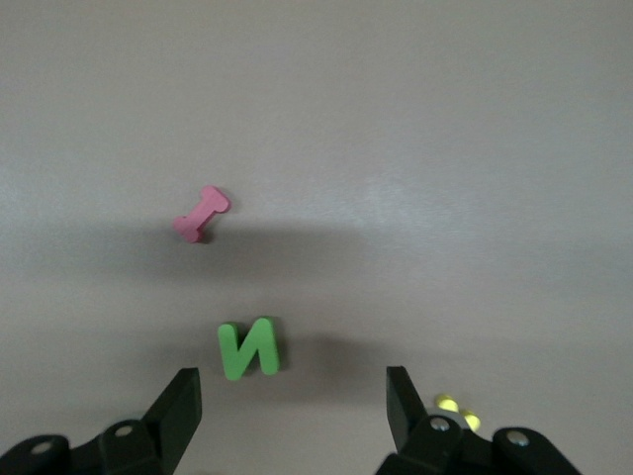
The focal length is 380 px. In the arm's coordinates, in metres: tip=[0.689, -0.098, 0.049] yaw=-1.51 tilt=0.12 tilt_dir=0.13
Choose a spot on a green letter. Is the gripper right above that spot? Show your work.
Green letter: pixel (260, 340)
Going straight down, the gripper lands at: (299, 345)
Error right in the picture: about -0.022 m
Error up in the picture: about 0.004 m
Picture right, in the arm's axes = (cos(yaw), sin(yaw)) = (cos(-1.51), sin(-1.51)) = (0.061, -0.998)
Picture up, in the arm's axes = (-sin(yaw), cos(yaw)) = (0.998, 0.061)
Move = error right * picture right + error up * picture up = -0.022 * (0.061, -0.998) + 0.004 * (0.998, 0.061) = (0.003, 0.022) m
Target = tip + move = (0.689, -0.098) + (0.003, 0.022) = (0.692, -0.076) m
Distance to move = sqrt(0.003^2 + 0.022^2) = 0.022 m
Lined up (within 0.02 m)? 0.022 >= 0.02, so no
